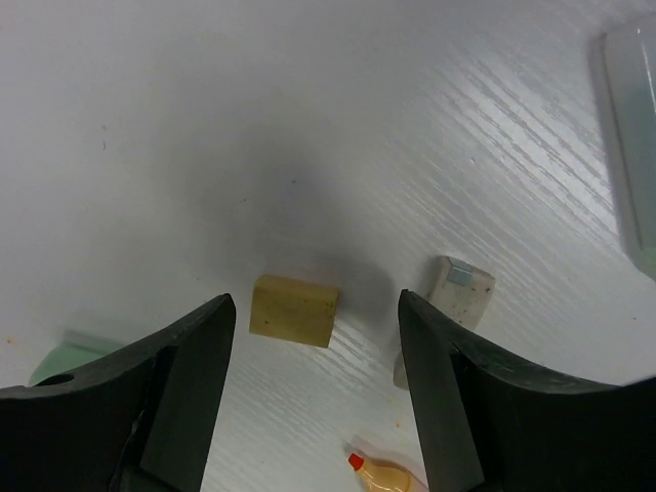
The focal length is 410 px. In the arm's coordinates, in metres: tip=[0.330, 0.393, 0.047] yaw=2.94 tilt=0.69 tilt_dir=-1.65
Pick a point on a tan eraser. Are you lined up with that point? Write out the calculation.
Tan eraser: at (292, 310)
Spot straight below the gripper: (316, 299)
Gap right in the image ≈ -0.009 m
Gap up in the image ≈ -0.004 m
Image right, in the arm's axes = (cos(yaw), sin(yaw)) = (cos(2.94), sin(2.94)) = (-0.980, 0.200)
Image up, in the arm's axes = (-sin(yaw), cos(yaw)) = (-0.200, -0.980)
Move = gap right × image right + gap up × image up = -0.009 × (-0.980, 0.200) + (-0.004) × (-0.200, -0.980) = (0.010, 0.002) m
Target = tip + move = (0.330, 0.393) + (0.010, 0.002) = (0.340, 0.395) m
Length of the move = √(0.010² + 0.002²) = 0.010 m
Lined up (within 0.02 m)? 0.010 < 0.02, so yes
